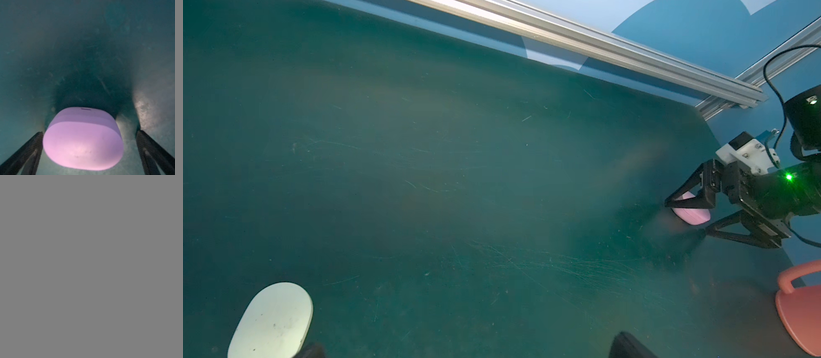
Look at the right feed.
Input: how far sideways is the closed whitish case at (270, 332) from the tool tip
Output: Looks like 0.129 meters to the left.
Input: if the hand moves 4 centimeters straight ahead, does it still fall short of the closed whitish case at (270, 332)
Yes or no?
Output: Yes.
